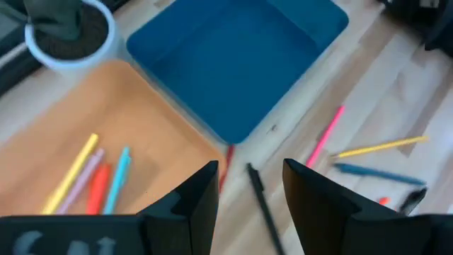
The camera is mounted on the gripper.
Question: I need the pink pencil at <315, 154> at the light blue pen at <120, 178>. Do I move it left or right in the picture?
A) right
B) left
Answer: B

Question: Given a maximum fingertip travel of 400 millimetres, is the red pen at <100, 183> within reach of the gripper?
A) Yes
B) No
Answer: A

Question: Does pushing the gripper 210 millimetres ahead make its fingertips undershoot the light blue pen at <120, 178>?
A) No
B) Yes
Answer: A

